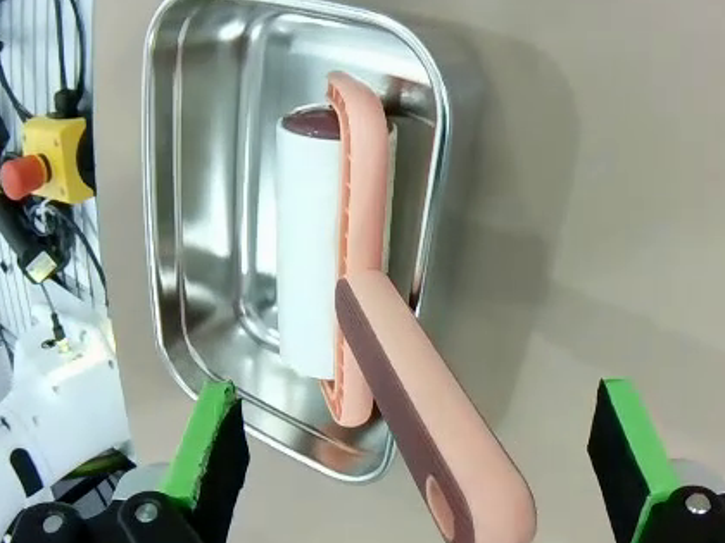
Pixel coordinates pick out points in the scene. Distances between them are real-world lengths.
[request] What is the direct line distance between the spot at (114, 192) and the spot at (544, 304)?
[reply] 10.1 in
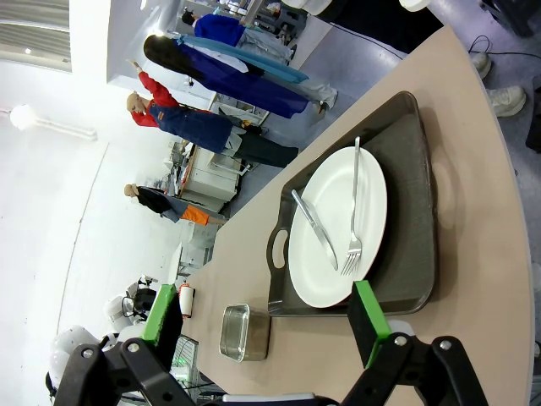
[request] What is the direct line distance between the spot at (451, 270) and the spot at (469, 263)?
[reply] 0.9 in
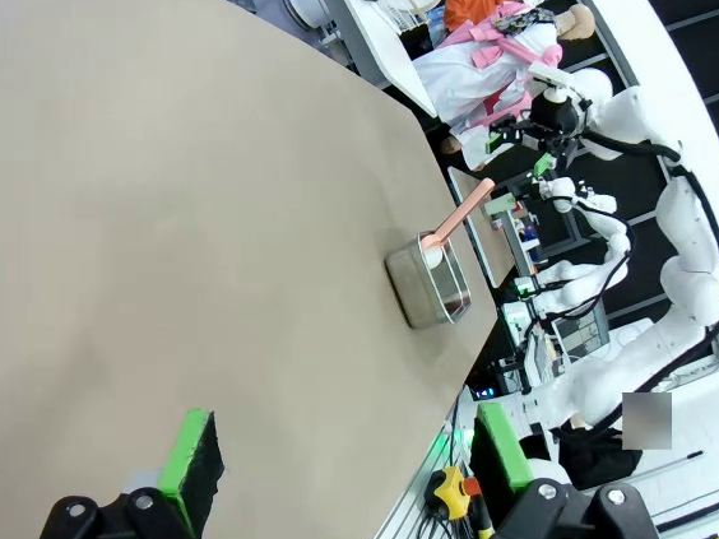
[request] What is the direct line distance between the spot at (318, 289) and the spot at (265, 351)?
[reply] 4.4 in
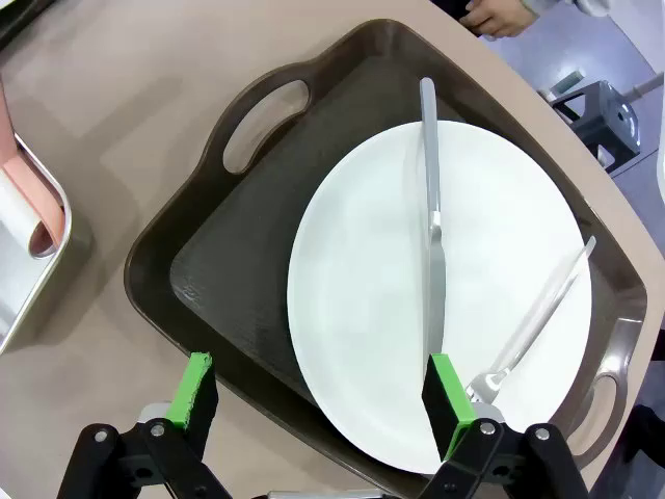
[request] What is the direct line distance between the spot at (78, 80) and the spot at (543, 266)?
[reply] 16.0 in
